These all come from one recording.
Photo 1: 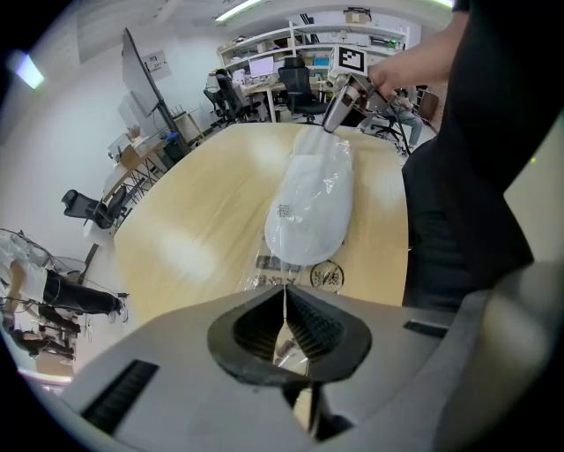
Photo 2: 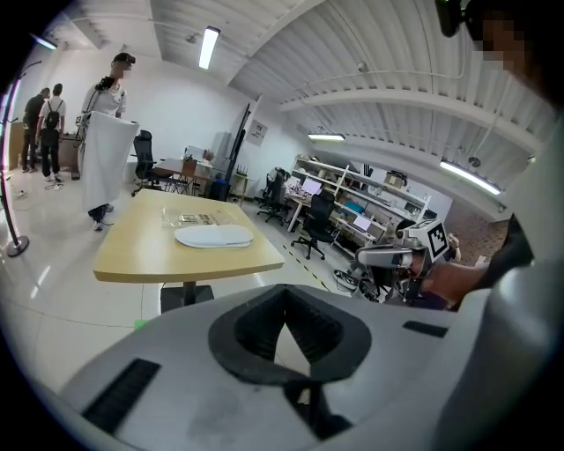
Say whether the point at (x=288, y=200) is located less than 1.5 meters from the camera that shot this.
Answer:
nope
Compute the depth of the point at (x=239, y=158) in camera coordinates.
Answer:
Roughly 3.219 meters.
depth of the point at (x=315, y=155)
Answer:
Roughly 4.791 meters from the viewpoint.
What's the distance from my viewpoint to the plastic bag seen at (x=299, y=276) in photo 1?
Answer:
It's roughly 0.142 meters from the lens.
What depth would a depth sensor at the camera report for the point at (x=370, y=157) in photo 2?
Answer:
Around 3.035 meters.
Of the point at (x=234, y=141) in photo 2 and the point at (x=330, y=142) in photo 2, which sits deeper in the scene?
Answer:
That would be the point at (x=330, y=142) in photo 2.
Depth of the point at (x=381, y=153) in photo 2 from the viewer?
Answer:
Approximately 2.813 meters.
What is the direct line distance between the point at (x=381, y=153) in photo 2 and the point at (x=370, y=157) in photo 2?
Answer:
0.308 meters or so.
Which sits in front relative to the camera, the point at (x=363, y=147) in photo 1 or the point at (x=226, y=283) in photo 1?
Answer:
Going with the point at (x=226, y=283) in photo 1.
